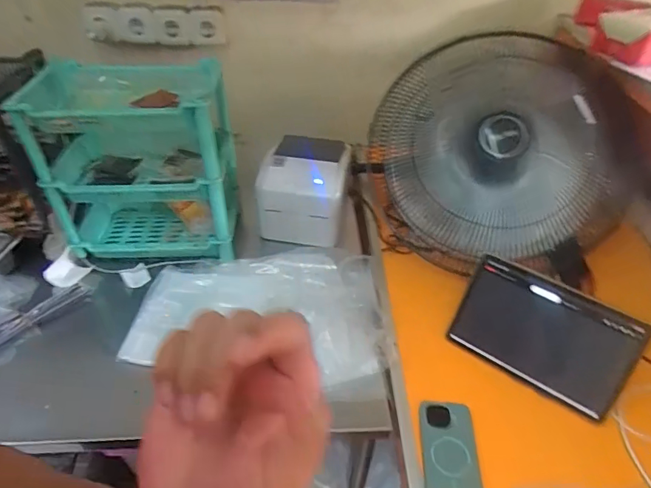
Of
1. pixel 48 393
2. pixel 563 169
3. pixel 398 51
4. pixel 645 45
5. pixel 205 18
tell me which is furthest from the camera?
pixel 398 51

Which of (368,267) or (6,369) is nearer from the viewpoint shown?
(6,369)

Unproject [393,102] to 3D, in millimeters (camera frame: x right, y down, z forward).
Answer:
(158, -327, 1050)

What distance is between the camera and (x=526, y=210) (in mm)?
942

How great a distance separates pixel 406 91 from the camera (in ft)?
3.30

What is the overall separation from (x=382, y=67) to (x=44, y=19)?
971 mm

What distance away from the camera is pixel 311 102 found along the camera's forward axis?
1.60m

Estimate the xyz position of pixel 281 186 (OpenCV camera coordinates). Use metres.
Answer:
(-0.089, -0.117, 0.912)

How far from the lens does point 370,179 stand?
119.6 cm

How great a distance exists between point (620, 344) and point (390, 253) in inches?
17.48

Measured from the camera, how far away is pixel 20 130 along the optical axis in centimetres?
71.6

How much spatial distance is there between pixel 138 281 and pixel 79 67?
16.56 inches

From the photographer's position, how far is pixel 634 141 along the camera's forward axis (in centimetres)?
88.8

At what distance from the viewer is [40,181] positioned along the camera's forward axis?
76.7 cm

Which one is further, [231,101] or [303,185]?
[231,101]

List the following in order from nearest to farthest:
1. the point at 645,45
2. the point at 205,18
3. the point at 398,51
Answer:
the point at 645,45 → the point at 205,18 → the point at 398,51

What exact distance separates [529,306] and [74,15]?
122.7cm

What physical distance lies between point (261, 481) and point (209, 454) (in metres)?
0.03

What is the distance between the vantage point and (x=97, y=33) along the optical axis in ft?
3.74

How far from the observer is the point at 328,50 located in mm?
1467

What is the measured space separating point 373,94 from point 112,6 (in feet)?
2.73

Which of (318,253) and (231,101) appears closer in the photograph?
(318,253)

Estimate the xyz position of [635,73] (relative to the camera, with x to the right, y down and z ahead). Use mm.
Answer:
(534, -293, 782)
